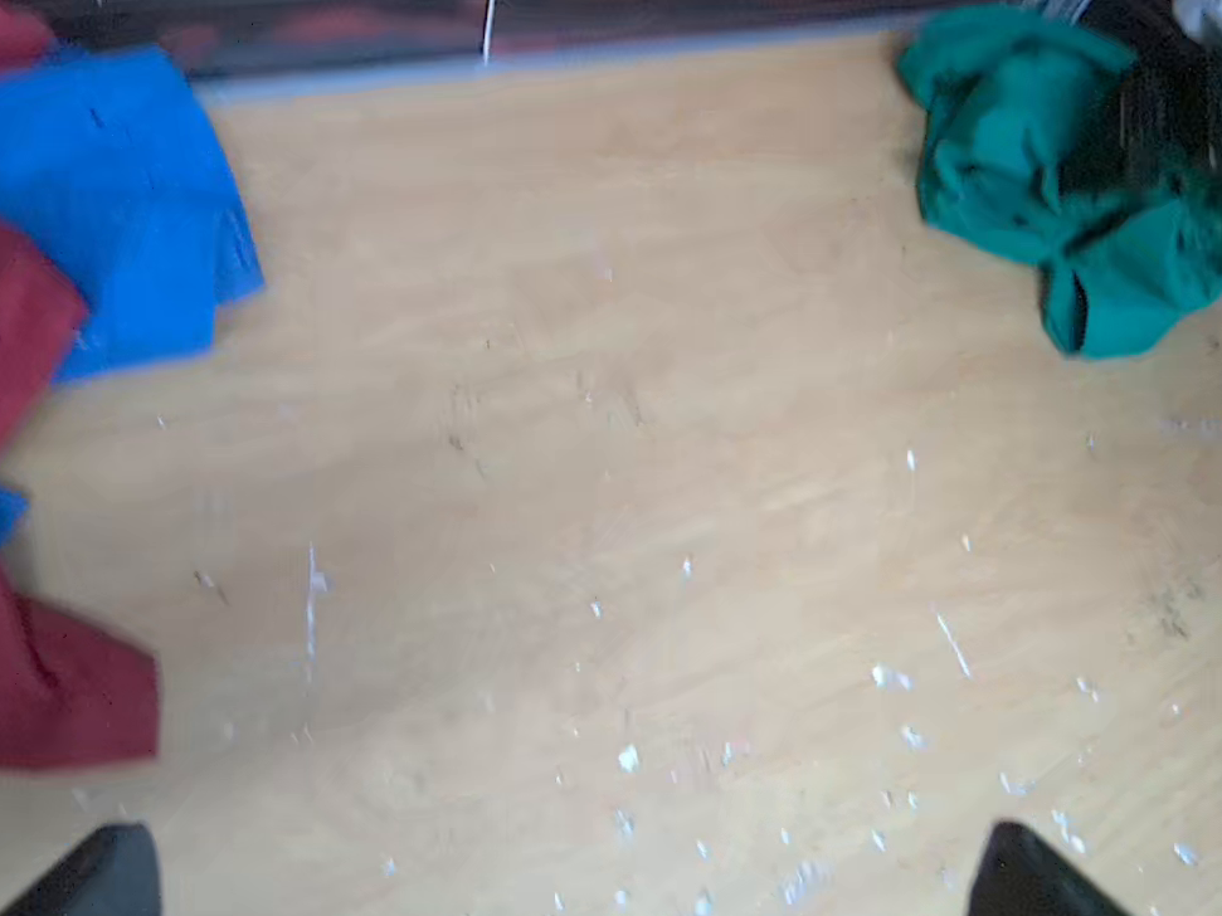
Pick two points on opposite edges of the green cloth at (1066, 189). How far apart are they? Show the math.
Physical size ≈ 24.9 cm
Edge pixels: (942, 14), (1167, 330)
Size in pixels = √((1167 - 942)² + (330 - 14)²) = 388 px
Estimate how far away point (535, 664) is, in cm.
34.2
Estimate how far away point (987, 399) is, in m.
0.464
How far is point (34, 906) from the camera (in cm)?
7.8
